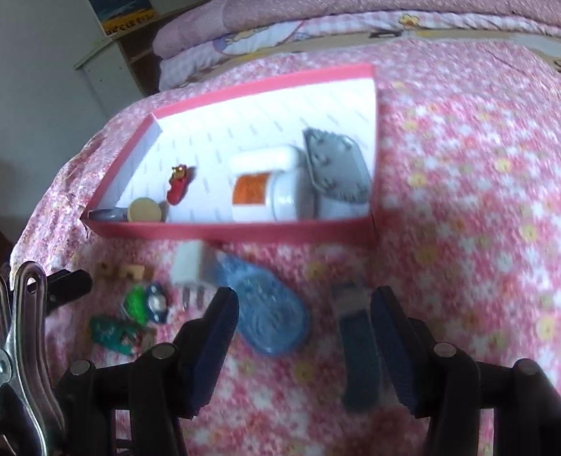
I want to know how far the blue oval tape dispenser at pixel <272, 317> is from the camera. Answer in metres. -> 0.165m
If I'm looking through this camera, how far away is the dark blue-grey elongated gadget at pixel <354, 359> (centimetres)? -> 13.5cm
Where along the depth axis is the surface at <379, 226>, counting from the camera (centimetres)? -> 18.2cm
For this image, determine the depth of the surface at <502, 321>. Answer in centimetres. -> 11.9cm
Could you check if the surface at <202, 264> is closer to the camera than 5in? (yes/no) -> No
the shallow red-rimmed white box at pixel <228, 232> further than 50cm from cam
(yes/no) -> No
